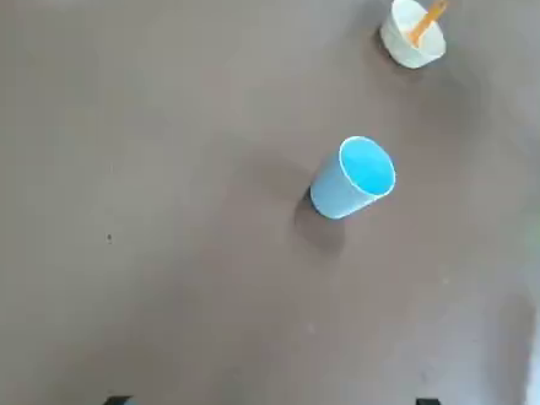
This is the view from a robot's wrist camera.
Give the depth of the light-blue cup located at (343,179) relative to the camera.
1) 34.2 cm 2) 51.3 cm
2) 51.3 cm
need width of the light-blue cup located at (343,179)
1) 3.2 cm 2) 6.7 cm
2) 6.7 cm
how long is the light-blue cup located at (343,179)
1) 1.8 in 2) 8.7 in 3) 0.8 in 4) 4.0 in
4) 4.0 in
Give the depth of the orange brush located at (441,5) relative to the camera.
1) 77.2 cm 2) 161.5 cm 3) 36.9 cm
1) 77.2 cm
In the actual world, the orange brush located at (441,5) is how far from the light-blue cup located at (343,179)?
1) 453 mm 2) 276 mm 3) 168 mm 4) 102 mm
1) 453 mm
